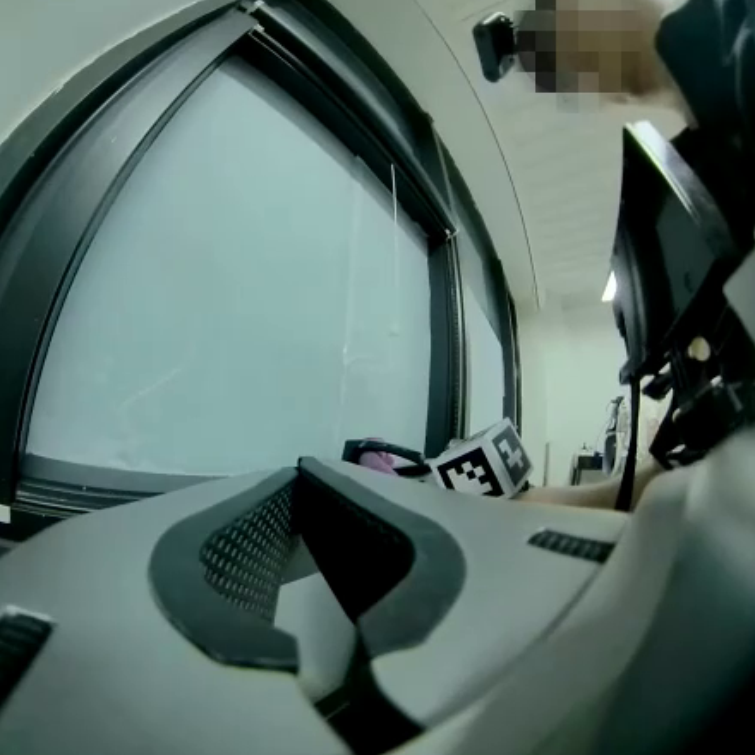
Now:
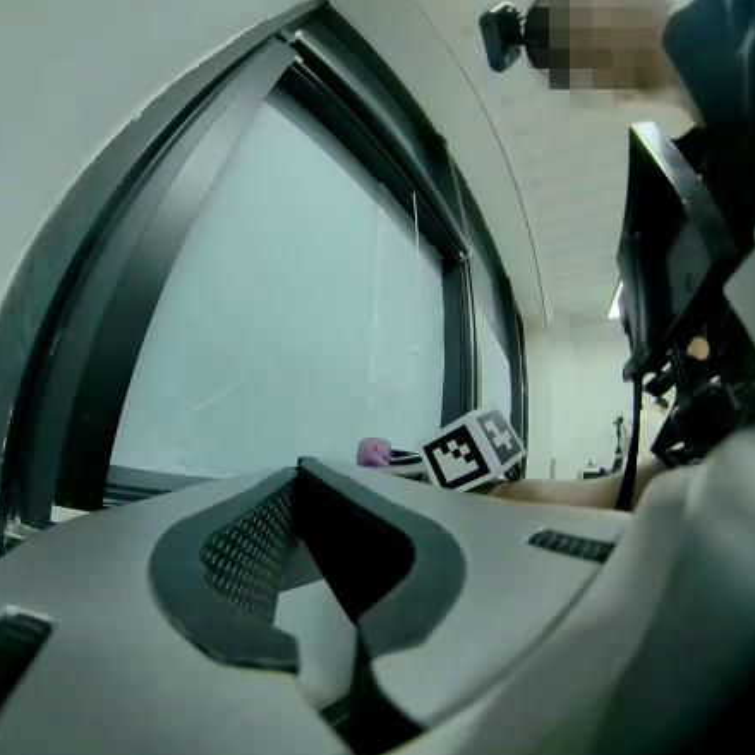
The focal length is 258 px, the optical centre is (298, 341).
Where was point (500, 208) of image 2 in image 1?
[489, 188]
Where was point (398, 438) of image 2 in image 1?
[383, 429]
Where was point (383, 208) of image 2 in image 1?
[359, 182]
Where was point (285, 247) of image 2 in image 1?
[240, 221]
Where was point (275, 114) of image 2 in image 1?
[232, 82]
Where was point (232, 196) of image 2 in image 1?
[179, 168]
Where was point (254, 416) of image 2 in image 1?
[203, 405]
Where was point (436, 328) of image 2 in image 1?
[421, 309]
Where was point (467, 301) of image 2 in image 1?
[454, 281]
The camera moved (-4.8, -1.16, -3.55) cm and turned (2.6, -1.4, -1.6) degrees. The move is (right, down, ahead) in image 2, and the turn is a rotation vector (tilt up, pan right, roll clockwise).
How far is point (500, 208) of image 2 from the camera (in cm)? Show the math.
Match in image 1: (489, 188)
Lens distortion: too large to triangulate
Depth by eye ≈ 142.4 cm
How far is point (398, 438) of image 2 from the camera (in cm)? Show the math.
Match in image 1: (383, 429)
Lens distortion: small
Corrected for the turn = (383, 429) rotated by (-2.6, 1.4, 1.6) degrees = (389, 446)
Parallax in x = 389 − 398 = -9 px, too small to triangulate
Depth by eye ≈ 52.6 cm
